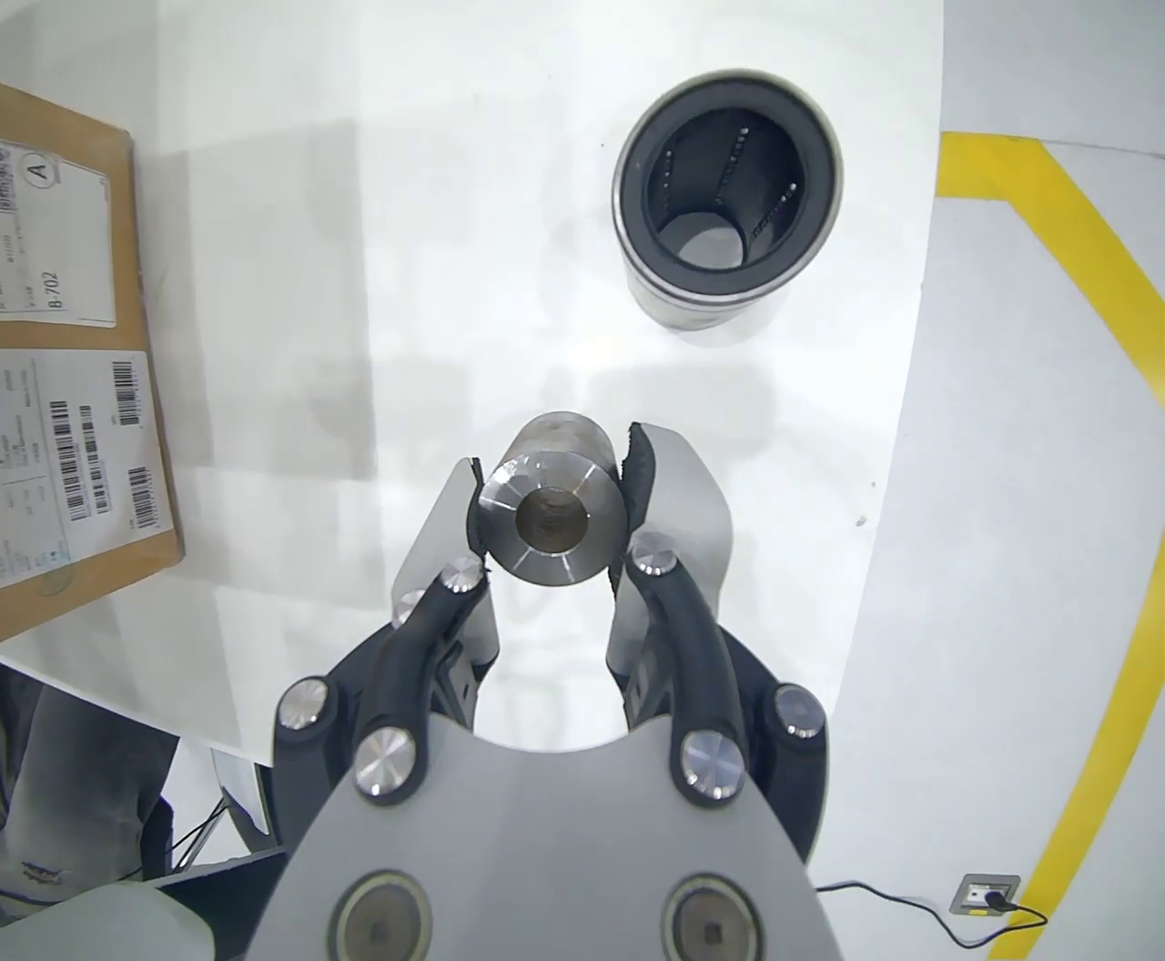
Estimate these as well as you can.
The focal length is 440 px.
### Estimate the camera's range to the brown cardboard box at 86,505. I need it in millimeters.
195 millimeters.

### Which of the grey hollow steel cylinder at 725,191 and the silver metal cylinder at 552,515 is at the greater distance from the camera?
The grey hollow steel cylinder.

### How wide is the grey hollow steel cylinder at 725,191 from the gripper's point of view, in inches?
2.0 inches.

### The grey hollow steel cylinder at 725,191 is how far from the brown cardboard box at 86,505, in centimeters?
30.8 centimeters.

